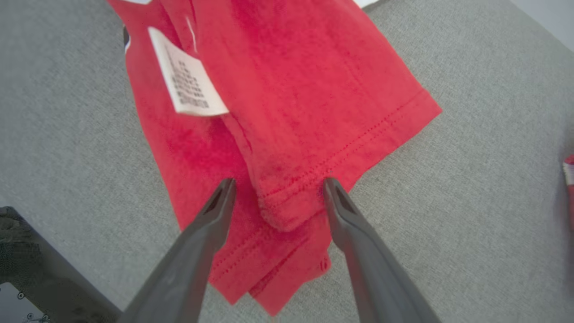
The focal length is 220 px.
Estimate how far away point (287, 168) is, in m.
0.108
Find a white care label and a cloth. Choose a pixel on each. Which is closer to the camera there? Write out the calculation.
White care label: at (196, 99), depth ≈ 7.9 cm
Cloth: at (329, 108), depth ≈ 12.0 cm
Comparison: 7.9 < 12.0
Closer to the camera: white care label
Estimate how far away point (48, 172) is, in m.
0.124
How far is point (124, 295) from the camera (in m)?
0.118
